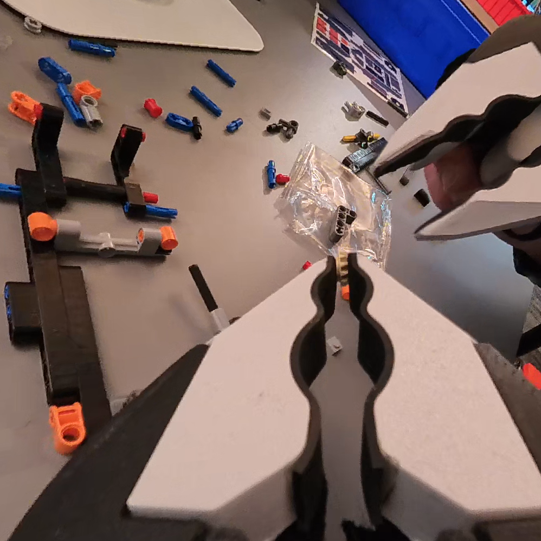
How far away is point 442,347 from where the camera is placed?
88mm

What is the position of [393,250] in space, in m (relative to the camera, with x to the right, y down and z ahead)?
(0.100, -0.014, 0.338)

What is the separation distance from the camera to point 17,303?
16.6 cm

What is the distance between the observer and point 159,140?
0.894 ft

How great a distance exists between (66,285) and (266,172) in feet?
0.55

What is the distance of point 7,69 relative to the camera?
0.24 meters

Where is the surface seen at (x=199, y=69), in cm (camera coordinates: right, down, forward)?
(-4.6, -14.4, 34.7)

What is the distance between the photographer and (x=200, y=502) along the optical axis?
0.211 ft

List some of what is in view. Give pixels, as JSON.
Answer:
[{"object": "small tan gear", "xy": [342, 269]}]

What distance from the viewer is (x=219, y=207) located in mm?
263

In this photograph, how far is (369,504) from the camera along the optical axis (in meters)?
0.18

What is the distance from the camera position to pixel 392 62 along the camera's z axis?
26.57 inches
